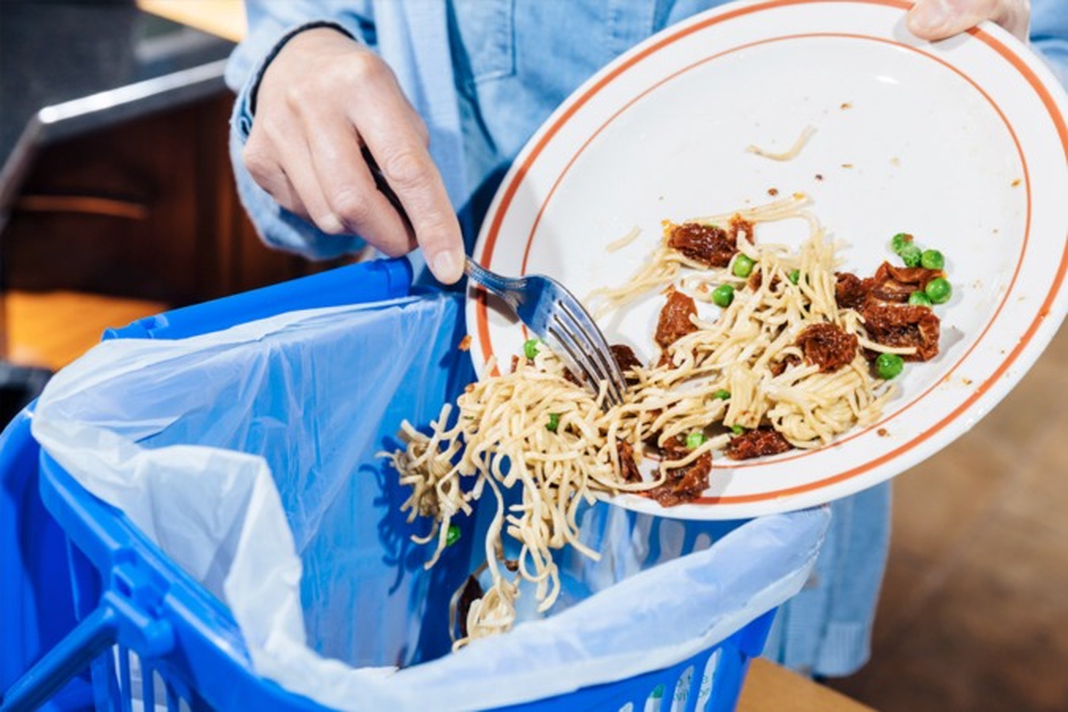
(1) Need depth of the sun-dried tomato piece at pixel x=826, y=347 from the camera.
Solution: Around 76.0 cm.
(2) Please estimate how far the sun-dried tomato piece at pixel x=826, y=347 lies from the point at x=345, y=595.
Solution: Approximately 23.6 cm.
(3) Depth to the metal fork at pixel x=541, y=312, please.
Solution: Estimated at 77.7 cm.
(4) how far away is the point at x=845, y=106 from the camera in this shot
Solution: Roughly 81.1 cm from the viewpoint.
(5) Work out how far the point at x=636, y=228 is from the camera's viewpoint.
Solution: Approximately 82.7 cm.
